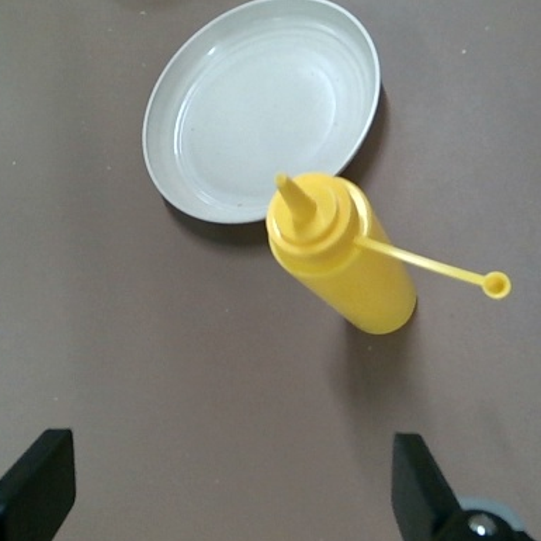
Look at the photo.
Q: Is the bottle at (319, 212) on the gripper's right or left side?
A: I'm going with right.
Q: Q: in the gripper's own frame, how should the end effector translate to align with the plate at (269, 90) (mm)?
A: Move 9 millimetres to the right and 153 millimetres up to align with the plate at (269, 90).
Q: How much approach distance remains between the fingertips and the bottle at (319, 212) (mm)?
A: The bottle at (319, 212) is 64 millimetres ahead.
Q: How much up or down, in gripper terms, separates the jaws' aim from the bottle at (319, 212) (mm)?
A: I'd say 66 millimetres up.
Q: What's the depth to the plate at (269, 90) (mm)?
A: Its depth is about 440 millimetres.
